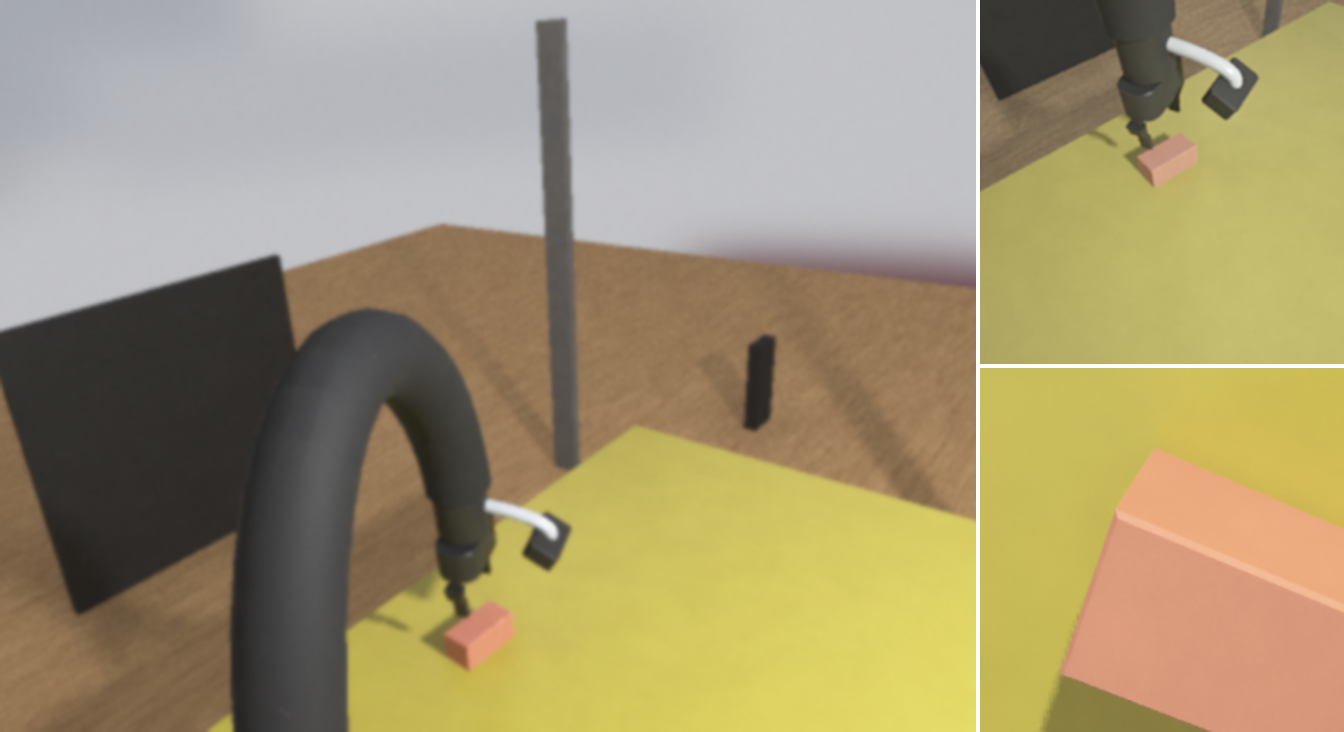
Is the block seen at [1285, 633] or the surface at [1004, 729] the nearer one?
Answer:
Closer: the block seen at [1285, 633]
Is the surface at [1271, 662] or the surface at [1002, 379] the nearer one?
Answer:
Closer: the surface at [1271, 662]
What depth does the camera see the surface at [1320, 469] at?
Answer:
It's 167 mm away.
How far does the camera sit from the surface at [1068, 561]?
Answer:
The depth is 189 mm.
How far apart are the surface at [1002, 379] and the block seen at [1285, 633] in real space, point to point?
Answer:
Best guess: 80 mm.
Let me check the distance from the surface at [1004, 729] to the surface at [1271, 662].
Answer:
96 mm or so.
